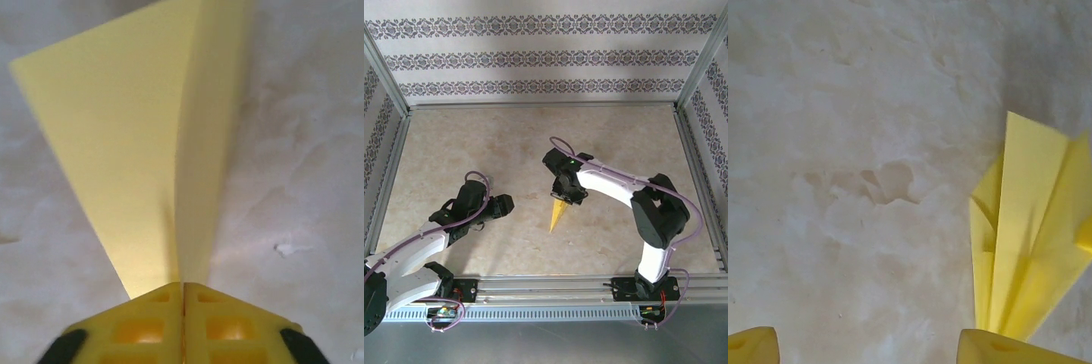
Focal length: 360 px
> Can you confirm the plane located at (1029, 240) lies to the right of the end effector?
Yes.
> How far away along the pointing direction is the plane located at (1029, 240) from the gripper fingertips?
16.2 cm more.
